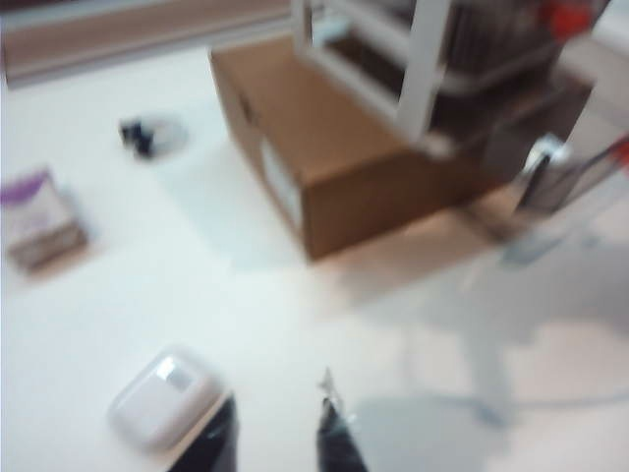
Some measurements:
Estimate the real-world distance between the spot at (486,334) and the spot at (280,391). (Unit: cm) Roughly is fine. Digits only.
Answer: 14
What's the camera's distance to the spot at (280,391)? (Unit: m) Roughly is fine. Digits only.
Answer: 0.28
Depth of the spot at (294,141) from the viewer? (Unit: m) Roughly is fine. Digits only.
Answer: 0.28
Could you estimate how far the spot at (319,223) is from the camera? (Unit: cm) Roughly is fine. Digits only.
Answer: 30
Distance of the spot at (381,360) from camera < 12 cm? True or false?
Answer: False
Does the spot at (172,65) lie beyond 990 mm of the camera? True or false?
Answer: False
